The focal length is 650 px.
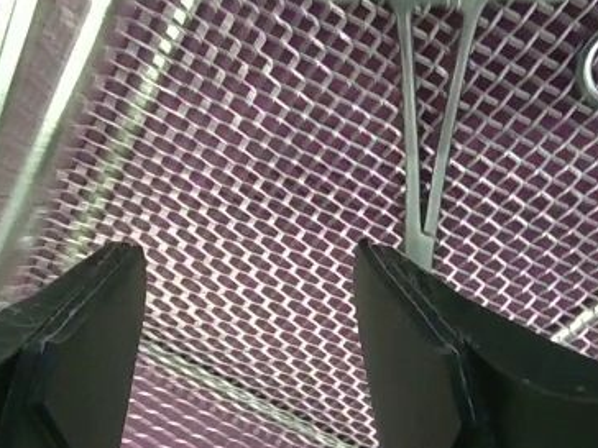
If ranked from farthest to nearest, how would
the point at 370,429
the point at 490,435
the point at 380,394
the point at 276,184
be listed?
the point at 370,429, the point at 276,184, the point at 380,394, the point at 490,435

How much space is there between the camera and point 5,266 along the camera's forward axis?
15.7cm

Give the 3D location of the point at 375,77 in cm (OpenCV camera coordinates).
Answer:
(2.0, -3.8, 16.8)

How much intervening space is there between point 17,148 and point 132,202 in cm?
8.2

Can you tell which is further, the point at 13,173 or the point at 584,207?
the point at 584,207

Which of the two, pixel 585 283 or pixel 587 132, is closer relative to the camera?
pixel 587 132

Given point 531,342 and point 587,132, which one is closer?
point 531,342

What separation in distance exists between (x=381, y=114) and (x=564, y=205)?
5.7 centimetres

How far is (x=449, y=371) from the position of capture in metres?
0.086

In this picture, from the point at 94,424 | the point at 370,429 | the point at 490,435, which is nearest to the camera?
the point at 490,435

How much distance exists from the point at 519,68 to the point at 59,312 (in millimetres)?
122

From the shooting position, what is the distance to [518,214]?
187 mm

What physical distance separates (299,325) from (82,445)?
0.433 ft

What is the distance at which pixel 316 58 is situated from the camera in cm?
16.8

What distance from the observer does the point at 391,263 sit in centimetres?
12.8

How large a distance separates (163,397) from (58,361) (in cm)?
18.8

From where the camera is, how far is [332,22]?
161 mm

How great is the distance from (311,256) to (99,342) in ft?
0.351

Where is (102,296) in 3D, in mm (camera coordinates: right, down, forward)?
(-35, 13, 113)

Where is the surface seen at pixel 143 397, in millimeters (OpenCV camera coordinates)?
(-64, 72, 270)

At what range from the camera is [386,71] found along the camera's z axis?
0.168 metres

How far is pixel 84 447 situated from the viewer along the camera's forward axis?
103mm

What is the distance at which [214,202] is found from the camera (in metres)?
0.204
